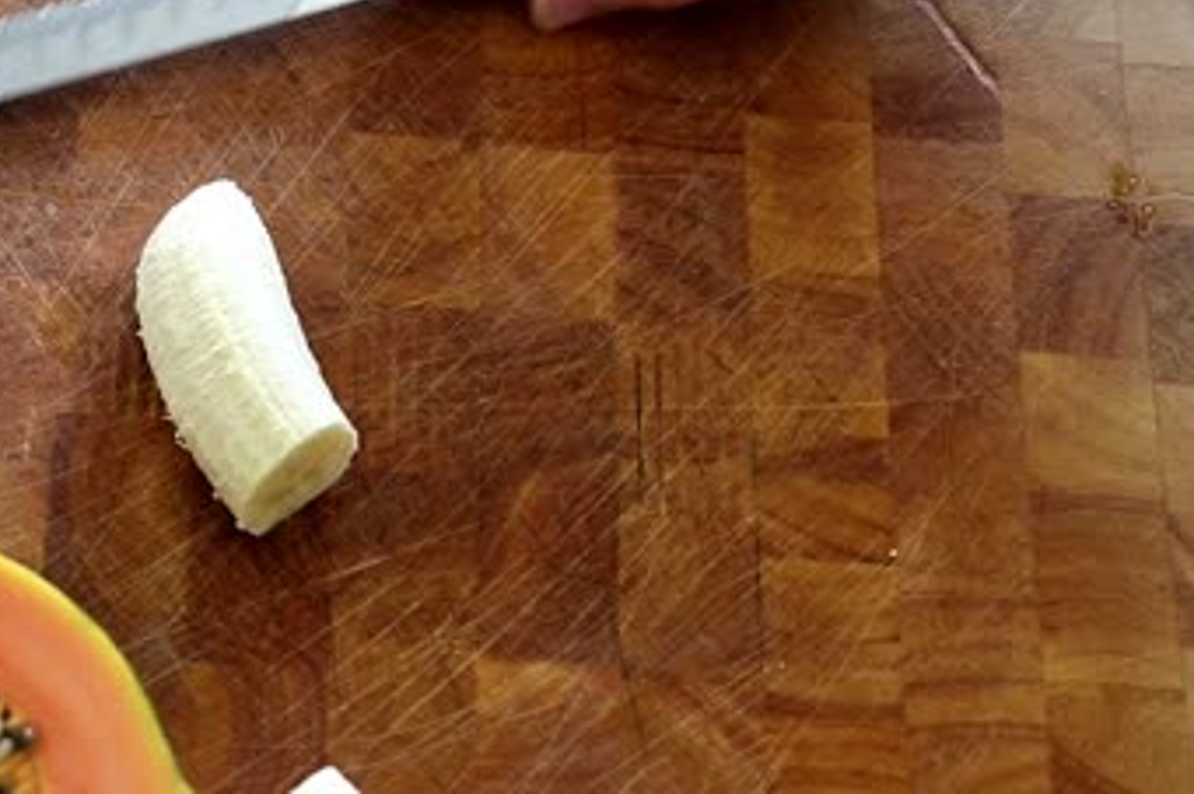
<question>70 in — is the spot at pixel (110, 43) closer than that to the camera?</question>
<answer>Yes.</answer>
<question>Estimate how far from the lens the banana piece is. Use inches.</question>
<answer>30.8 in.</answer>
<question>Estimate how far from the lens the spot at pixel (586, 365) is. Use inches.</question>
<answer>32.2 in.</answer>
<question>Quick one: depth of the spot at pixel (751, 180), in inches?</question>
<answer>33.0 in.</answer>
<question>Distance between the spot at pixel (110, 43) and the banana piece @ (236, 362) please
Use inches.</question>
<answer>3.8 in.</answer>
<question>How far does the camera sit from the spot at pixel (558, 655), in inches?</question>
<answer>31.3 in.</answer>
